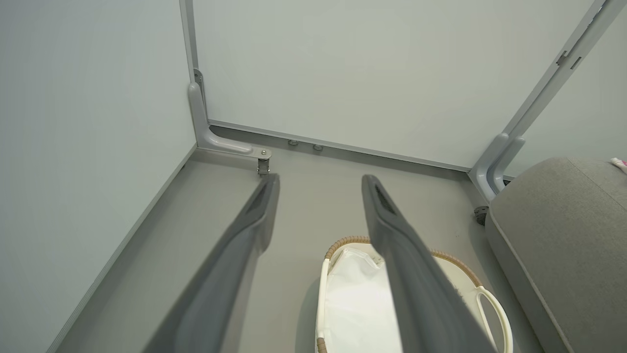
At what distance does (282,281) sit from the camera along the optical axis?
51.4 cm

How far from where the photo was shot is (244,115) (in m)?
0.756

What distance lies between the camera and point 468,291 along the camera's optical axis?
430 mm

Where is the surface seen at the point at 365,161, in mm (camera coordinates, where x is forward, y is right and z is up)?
(891, 191, 24)

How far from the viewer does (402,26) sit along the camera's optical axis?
0.582 m

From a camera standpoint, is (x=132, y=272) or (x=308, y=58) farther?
(x=308, y=58)

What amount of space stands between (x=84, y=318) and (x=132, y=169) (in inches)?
10.99

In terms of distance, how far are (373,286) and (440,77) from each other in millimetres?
570

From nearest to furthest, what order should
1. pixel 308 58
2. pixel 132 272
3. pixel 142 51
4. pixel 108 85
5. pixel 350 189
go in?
pixel 108 85 → pixel 142 51 → pixel 132 272 → pixel 308 58 → pixel 350 189

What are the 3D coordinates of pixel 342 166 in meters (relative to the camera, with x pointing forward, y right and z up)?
(0.844, 0.100, 0.004)

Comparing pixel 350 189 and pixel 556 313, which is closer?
pixel 556 313

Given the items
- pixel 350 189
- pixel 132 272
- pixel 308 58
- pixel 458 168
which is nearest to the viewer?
pixel 132 272

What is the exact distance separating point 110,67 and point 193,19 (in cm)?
34.3

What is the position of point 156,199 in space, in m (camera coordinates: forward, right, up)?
(0.518, -0.347, -0.072)

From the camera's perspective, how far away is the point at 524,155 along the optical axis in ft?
2.658

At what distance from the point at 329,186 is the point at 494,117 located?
0.548 meters

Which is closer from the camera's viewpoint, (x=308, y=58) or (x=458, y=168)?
(x=308, y=58)

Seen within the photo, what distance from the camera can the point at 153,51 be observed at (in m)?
0.417

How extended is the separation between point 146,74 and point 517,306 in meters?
0.951

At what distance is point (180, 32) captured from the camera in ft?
1.620

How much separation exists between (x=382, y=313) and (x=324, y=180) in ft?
1.353

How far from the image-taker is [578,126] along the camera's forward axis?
72.8 centimetres

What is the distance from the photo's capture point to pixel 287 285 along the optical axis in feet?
1.666
